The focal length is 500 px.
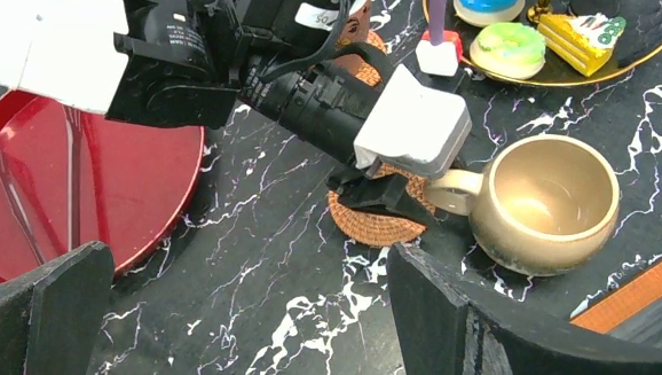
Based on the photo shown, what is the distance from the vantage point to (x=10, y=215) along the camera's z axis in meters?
0.51

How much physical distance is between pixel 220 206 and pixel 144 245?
84 mm

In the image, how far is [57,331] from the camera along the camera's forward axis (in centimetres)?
10.6

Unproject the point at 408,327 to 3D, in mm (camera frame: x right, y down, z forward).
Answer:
(20, 36, 131)

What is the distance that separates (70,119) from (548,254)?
0.50 metres

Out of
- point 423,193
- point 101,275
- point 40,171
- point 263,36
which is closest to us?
point 101,275

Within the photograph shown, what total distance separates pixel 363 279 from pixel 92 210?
0.29m

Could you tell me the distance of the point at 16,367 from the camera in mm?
88

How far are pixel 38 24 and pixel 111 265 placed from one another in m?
0.15

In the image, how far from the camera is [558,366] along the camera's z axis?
6.7cm

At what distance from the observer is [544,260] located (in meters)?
0.38

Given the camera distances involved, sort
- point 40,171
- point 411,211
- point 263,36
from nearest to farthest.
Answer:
point 263,36, point 411,211, point 40,171

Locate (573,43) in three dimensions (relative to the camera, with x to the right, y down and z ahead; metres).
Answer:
(0.229, -0.138, 0.503)

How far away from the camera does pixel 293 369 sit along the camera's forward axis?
0.41 m

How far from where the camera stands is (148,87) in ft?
0.91

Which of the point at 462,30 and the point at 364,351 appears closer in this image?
the point at 364,351

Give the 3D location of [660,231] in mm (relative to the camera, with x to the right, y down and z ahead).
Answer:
(271, 36, 443)

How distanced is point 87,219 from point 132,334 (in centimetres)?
13.8

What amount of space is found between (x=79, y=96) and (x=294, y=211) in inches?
10.02

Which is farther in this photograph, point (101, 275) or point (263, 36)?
point (263, 36)

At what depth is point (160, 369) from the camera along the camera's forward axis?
0.42 m

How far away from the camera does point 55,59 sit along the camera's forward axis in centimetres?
24.3

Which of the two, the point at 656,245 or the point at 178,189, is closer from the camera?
the point at 656,245
